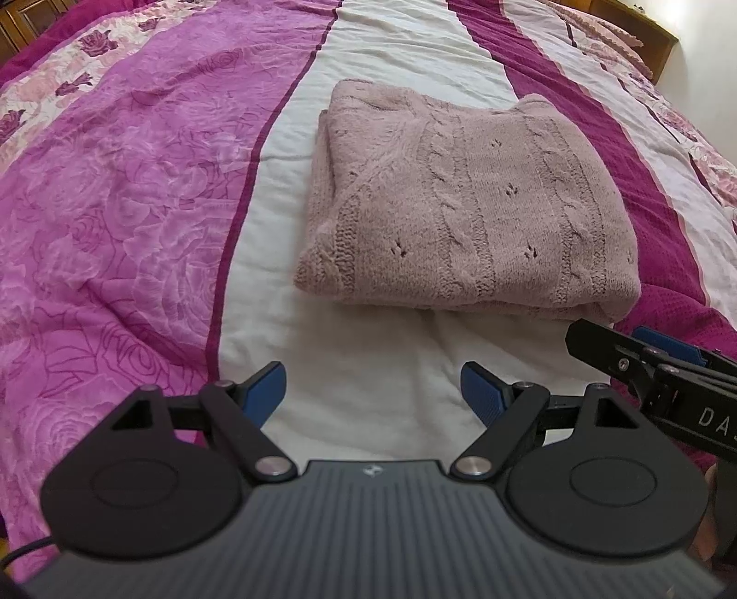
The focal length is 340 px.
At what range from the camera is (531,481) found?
5.1 centimetres

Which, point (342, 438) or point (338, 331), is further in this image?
point (338, 331)

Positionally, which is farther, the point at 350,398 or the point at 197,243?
the point at 197,243

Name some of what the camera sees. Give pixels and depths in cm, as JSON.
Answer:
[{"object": "folded sweater", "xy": [465, 202], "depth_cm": 19.2}, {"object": "quilt", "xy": [137, 194], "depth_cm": 22.5}]

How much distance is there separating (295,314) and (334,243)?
6.3 centimetres

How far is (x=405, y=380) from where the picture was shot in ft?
0.61

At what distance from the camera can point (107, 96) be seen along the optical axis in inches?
13.41

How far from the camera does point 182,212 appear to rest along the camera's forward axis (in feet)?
0.73

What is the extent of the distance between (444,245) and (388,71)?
34.0cm

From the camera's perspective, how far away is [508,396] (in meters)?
0.09

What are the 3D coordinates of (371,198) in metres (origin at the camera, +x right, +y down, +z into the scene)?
(-0.001, -0.041, 0.163)

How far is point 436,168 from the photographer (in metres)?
0.20

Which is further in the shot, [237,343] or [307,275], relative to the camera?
[237,343]

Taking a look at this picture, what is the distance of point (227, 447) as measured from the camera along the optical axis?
0.218ft

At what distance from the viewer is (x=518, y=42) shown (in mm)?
584

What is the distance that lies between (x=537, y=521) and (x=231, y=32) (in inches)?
29.88

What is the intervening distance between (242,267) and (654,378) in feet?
0.73

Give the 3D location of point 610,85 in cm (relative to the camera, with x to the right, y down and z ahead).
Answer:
(53.2, -44.2, 53.4)
